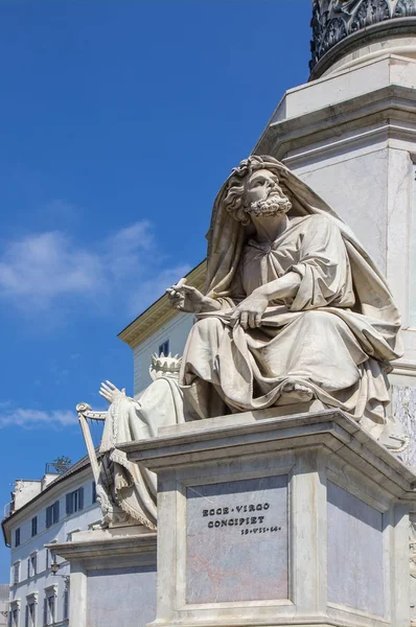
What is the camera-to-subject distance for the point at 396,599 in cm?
909

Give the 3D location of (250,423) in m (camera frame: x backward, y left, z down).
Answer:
(-8.25, -0.30, 0.77)

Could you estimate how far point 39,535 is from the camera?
7744cm

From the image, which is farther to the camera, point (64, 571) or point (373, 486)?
point (64, 571)

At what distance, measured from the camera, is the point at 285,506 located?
811 cm

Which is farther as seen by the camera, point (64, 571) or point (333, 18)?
point (64, 571)

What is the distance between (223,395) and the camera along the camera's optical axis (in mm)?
8789

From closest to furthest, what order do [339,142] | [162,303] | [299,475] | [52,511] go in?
[299,475] < [339,142] < [162,303] < [52,511]

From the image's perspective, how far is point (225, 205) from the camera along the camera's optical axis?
391 inches

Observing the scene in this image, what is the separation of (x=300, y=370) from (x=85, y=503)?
5758 centimetres

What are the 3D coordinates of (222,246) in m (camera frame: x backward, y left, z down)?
(-10.09, -0.12, -0.58)

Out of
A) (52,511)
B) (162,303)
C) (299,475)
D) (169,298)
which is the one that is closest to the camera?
(299,475)

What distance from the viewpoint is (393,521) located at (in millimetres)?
9344

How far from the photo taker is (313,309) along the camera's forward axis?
9.04 meters

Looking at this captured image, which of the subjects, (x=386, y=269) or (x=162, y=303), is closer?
(x=386, y=269)

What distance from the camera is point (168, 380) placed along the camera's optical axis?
475 inches

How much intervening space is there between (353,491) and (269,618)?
127 cm

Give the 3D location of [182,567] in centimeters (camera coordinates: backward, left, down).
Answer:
(-848, 18, 184)

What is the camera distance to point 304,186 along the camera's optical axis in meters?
9.84

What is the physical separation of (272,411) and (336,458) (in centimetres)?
57

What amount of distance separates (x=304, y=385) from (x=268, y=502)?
858mm

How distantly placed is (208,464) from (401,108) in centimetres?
424

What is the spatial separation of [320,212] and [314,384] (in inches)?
79.7
